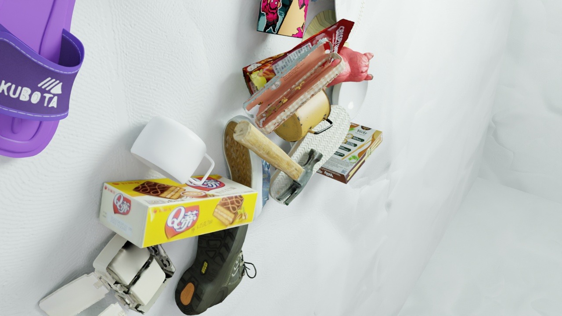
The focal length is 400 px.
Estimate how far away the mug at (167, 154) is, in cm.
59.4
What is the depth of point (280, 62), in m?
0.702
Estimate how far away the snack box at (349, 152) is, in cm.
105.3
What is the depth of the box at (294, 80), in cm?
67.6
